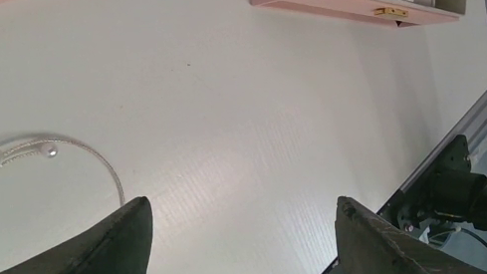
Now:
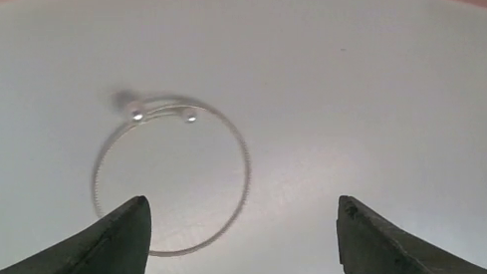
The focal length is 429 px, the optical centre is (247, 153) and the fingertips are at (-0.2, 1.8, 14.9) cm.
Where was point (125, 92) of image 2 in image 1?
out of view
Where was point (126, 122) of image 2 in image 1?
out of view
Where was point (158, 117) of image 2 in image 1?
[16, 157]
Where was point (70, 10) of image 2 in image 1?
out of view
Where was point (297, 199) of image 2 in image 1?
[174, 209]
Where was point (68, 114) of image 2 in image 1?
out of view
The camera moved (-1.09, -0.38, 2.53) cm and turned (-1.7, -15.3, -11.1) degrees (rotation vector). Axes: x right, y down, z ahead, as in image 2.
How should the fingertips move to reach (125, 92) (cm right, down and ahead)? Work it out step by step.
Same point in image 1: out of view, so can't triangulate
Estimated depth ≈ 27.3 cm
Right of the camera = (x − centre x) × depth / focal length = (125 − 247) × 27.3 / 429 = -7.8 cm
Down from the camera = (y − centre y) × depth / focal length = (92 − 153) × 27.3 / 429 = -3.9 cm
From the fingertips = (right, down, depth) − fingertips = (-7.8, -3.9, 27.3) − (-0.2, 1.8, 14.9) = (-7.6, -5.7, 12.4) cm
Would closing now pinch that exact spot? no
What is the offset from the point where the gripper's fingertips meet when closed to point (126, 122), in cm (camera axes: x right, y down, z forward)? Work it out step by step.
Same point in image 1: out of view, so can't triangulate
Estimated depth ≈ 27.8 cm
Right of the camera = (x − centre x) × depth / focal length = (126 − 247) × 27.8 / 429 = -7.8 cm
Down from the camera = (y − centre y) × depth / focal length = (122 − 153) × 27.8 / 429 = -2.0 cm
From the fingertips = (right, down, depth) − fingertips = (-7.8, -2.0, 27.8) − (-0.2, 1.8, 14.9) = (-7.6, -3.8, 12.9) cm
Would closing now pinch that exact spot? no
